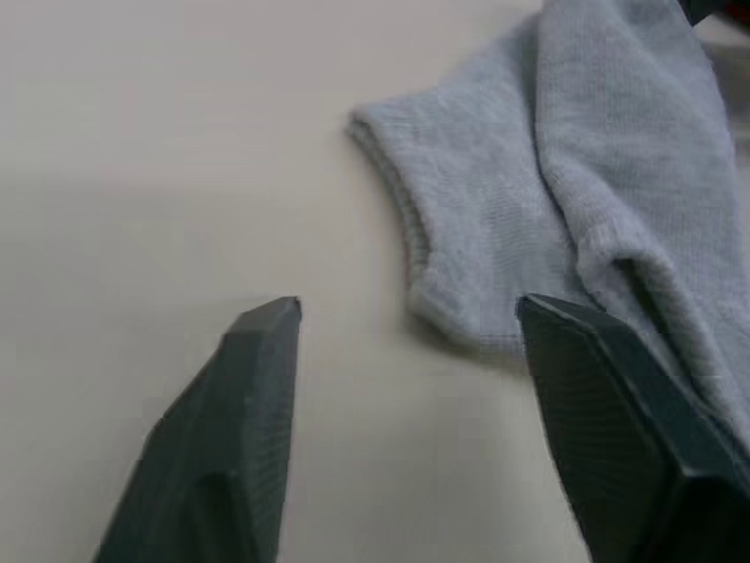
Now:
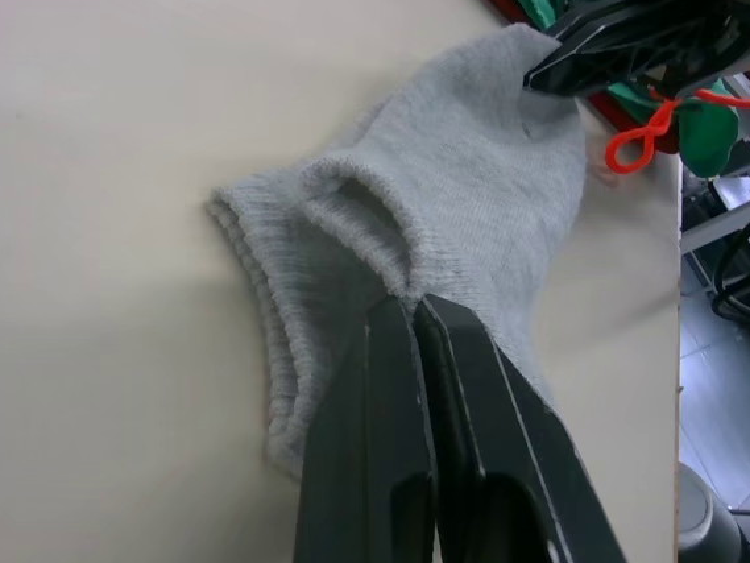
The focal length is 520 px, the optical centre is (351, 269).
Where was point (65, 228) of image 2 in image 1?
[238, 144]
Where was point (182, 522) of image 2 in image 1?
[335, 351]
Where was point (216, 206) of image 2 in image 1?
[354, 125]
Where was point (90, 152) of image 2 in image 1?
[254, 94]
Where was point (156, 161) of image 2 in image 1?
[303, 100]
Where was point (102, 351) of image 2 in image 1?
[268, 226]
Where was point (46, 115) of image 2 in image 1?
[222, 71]
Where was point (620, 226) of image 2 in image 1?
out of view
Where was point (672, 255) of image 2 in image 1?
out of view
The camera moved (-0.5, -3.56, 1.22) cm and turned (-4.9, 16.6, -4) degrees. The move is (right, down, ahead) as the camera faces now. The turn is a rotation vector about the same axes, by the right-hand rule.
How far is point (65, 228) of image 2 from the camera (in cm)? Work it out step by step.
In image 1: (238, 144)
Lens distortion: small
With the camera's turn undone = (238, 144) rotated by (4.9, -16.6, 4) degrees = (71, 64)
Disparity in y = 64 − 228 = -164 px
Pixels from centre = 64 − 269 = -205 px
Depth = (focal length × move down − pixels from centre × move ahead) ÷ disparity = (520 × (-3.56) − (-205) × 1.22) ÷ (-164) = (-1851.2 − (-250.1)) ÷ (-164) = -1601.1 ÷ (-164) = 9.8 cm
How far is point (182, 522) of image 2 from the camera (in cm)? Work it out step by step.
In image 1: (335, 351)
Lens distortion: small
With the camera's turn undone = (335, 351) rotated by (4.9, -16.6, 4) degrees = (175, 302)
Disparity in y = 302 − 522 = -220 px
Pixels from centre = 302 − 269 = 33 px
Depth = (focal length × move down − pixels from centre × move ahead) ÷ disparity = (520 × (-3.56) − 33 × 1.22) ÷ (-220) = (-1851.2 − 40.26) ÷ (-220) = -1891.46 ÷ (-220) = 8.6 cm
